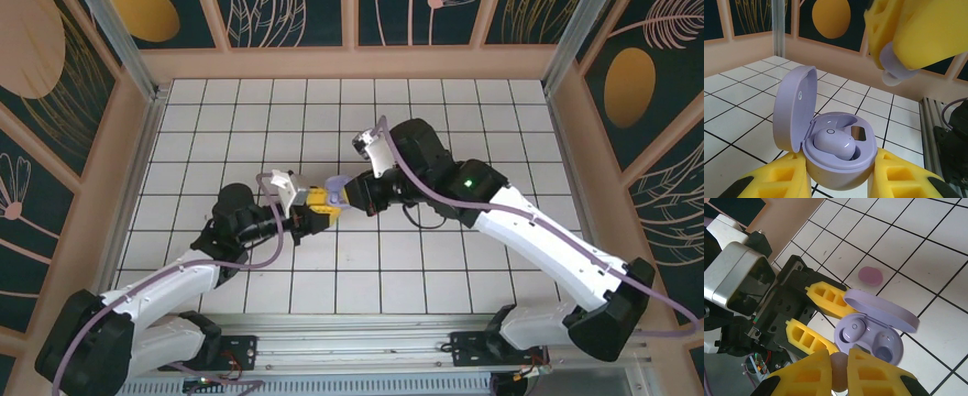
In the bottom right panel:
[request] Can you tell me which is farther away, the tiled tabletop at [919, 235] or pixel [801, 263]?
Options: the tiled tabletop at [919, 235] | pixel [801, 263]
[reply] the tiled tabletop at [919, 235]
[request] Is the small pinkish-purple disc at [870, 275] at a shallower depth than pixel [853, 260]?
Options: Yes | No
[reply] Yes
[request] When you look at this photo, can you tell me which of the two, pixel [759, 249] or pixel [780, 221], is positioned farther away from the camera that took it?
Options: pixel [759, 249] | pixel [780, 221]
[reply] pixel [780, 221]
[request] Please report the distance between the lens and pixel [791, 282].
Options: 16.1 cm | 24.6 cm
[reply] 16.1 cm
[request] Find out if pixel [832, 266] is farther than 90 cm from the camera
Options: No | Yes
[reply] No
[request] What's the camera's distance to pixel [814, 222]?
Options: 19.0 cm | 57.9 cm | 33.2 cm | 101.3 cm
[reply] 57.9 cm
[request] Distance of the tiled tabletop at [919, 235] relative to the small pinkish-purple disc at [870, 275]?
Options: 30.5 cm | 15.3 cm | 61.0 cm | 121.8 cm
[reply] 15.3 cm
